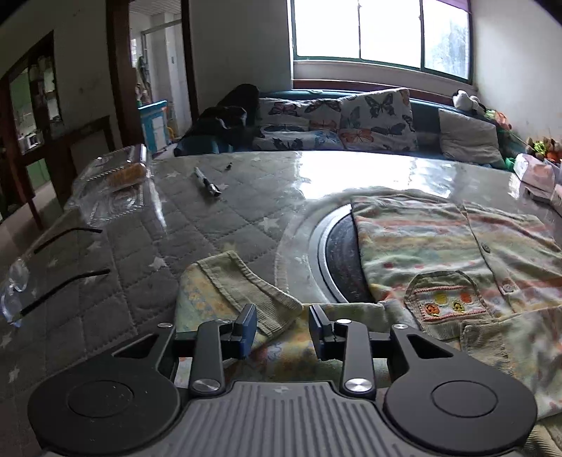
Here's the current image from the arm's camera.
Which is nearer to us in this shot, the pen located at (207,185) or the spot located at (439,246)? The spot located at (439,246), by the look of it.
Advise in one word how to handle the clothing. Gently
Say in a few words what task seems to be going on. Folding or sorting small clothes
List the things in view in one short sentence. There are small clothes and a pen on a grey quilted surface, with a clear plastic item, a sofa with patterned cushions and a window around it.
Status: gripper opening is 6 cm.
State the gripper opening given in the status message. The gripper opening is 6 cm.
